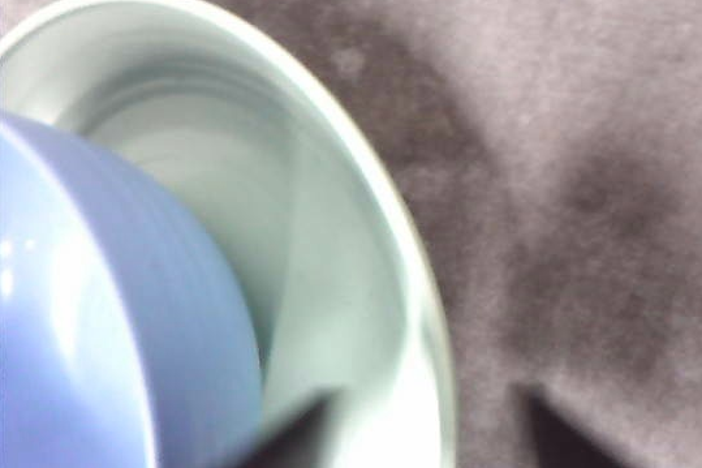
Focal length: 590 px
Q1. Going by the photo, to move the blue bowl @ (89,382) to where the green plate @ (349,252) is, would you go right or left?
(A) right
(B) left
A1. (A)

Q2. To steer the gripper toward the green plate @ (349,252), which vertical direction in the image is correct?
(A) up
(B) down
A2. (A)

